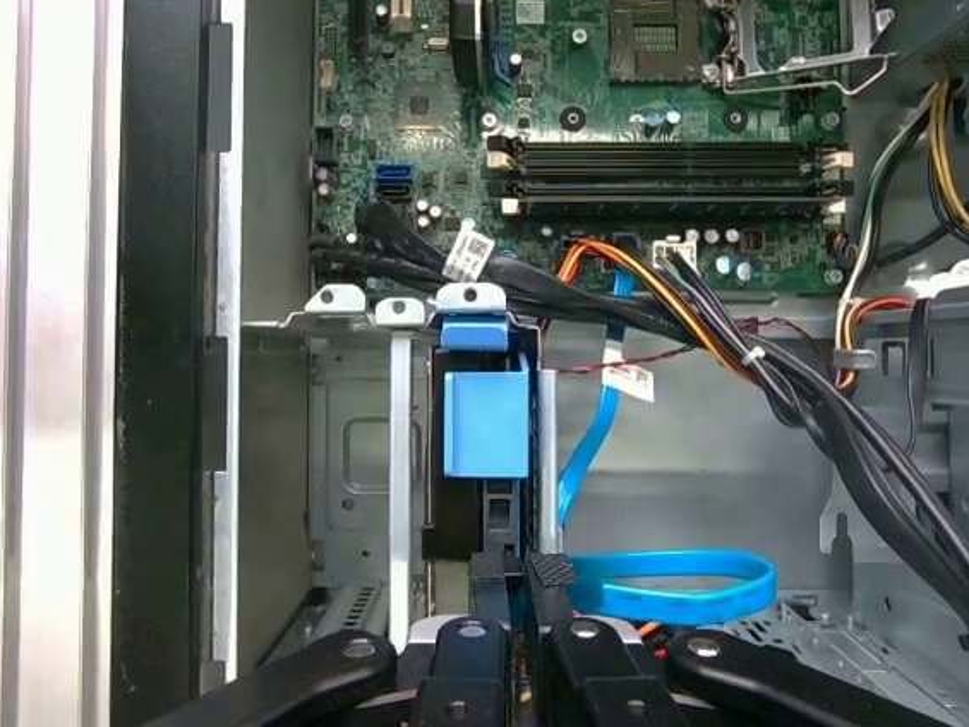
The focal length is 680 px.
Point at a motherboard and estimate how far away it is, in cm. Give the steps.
Location: (517, 54)
Edge pixels: (316, 100), (841, 100)
Size in the image = 841 - 316 = 525 px
Real size: about 24.2 cm
Distance from the camera = focal length * real size / size in the image = 680 * 24.2 / 525 = 31.3 cm
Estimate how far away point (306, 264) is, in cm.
29.5
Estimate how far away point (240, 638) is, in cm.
16.2
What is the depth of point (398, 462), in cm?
17.4
